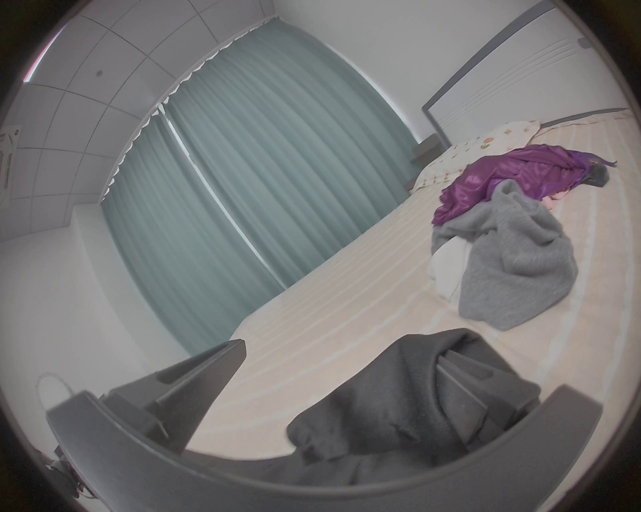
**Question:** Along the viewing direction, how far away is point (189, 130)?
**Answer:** I'd estimate 3.8 ft.

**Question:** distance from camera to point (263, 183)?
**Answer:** Approximately 4.3 ft.

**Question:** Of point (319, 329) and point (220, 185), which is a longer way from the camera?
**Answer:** My answer is point (220, 185).

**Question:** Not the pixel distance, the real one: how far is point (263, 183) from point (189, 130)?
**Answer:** About 3.4 ft.

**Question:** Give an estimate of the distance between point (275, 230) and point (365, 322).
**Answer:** Looks like 3.9 ft.

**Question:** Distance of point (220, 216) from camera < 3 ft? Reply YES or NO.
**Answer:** NO.

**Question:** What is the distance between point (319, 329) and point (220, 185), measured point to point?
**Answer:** 4.8 ft or so.

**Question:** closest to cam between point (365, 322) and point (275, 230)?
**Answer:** Point (365, 322) is in front.

